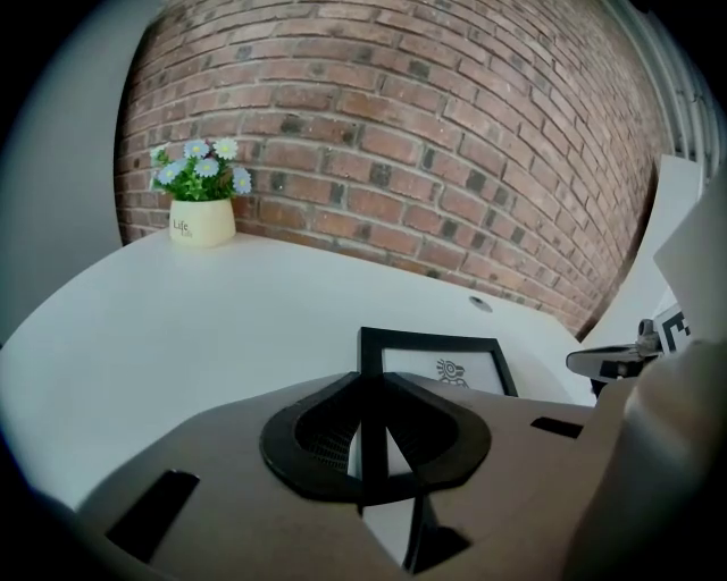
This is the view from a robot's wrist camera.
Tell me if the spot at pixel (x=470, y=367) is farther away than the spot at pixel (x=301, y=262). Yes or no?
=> No
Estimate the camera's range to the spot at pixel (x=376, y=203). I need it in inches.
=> Looks like 12.3 inches.
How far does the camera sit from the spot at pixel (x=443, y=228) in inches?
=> Maybe 13.4 inches.
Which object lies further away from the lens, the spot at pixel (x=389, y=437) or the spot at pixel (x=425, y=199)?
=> the spot at pixel (x=425, y=199)
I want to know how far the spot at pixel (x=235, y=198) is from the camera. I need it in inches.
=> 11.2 inches from the camera.
